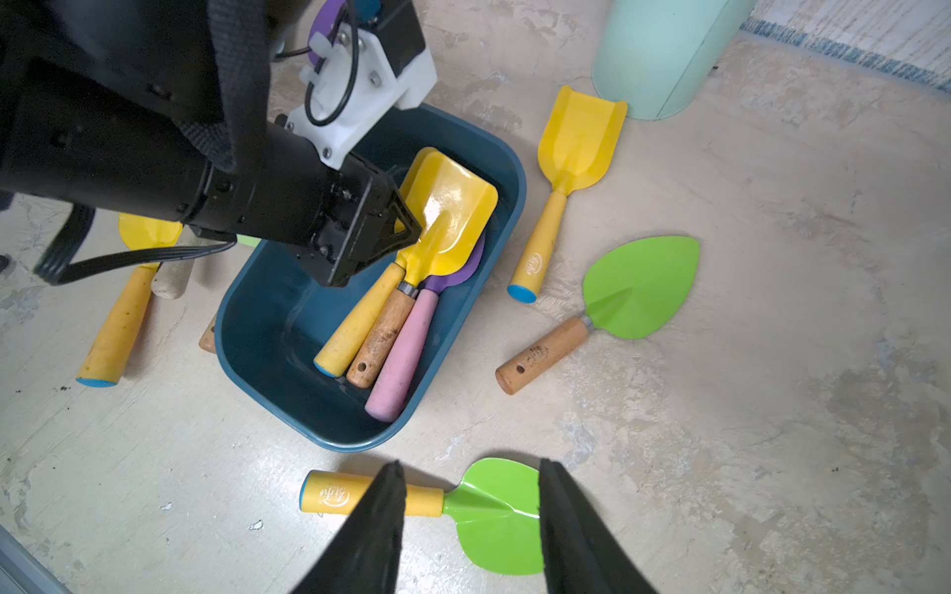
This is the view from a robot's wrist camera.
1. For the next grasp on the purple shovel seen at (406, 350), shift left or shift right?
Left.
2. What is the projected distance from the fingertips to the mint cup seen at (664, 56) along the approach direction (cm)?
About 28.7 cm.
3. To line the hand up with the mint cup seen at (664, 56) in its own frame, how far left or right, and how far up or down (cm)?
Right by 16.8 cm and up by 13.1 cm.
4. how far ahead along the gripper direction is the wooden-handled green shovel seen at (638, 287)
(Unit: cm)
About 20.3 cm.
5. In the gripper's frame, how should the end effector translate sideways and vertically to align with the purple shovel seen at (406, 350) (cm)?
Left by 5.1 cm and down by 6.5 cm.
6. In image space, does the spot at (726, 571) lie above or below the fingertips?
Below.
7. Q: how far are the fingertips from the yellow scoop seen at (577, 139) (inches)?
About 12.8 in.
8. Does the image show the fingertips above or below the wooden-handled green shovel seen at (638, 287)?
Below.
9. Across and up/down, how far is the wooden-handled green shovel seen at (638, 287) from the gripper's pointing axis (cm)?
Right by 14.6 cm and down by 3.9 cm.
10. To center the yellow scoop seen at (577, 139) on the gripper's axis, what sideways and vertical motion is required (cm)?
Right by 10.5 cm and up by 6.8 cm.
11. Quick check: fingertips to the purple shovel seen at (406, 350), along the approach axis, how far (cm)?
About 15.2 cm.
